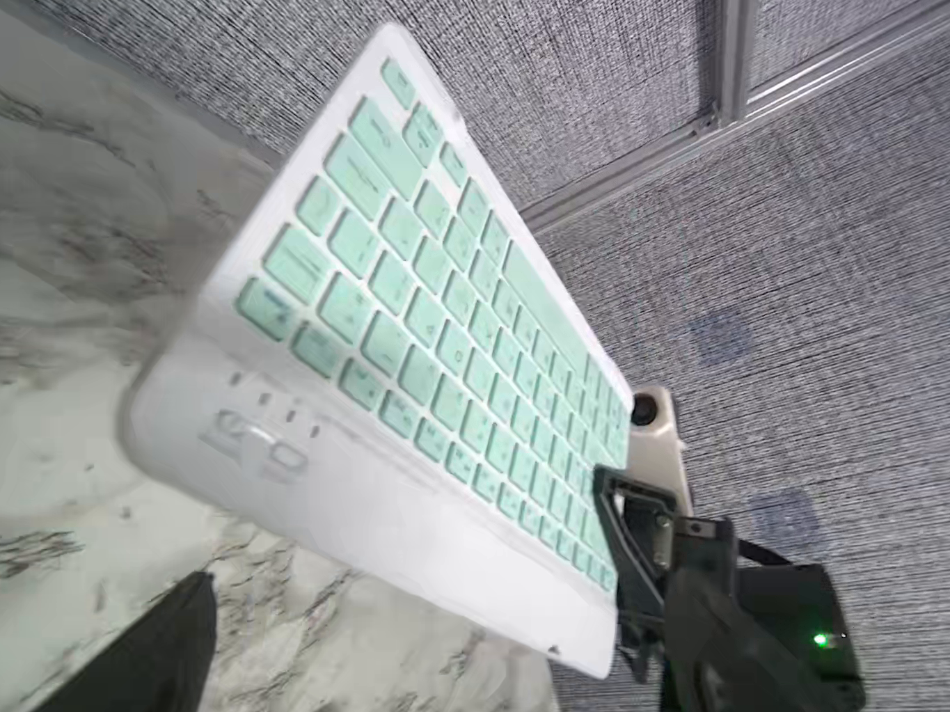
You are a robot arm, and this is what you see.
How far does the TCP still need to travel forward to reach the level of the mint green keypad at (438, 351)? 7.5 cm
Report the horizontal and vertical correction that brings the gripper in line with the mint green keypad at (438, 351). 0.1 cm to the right, 1.0 cm up
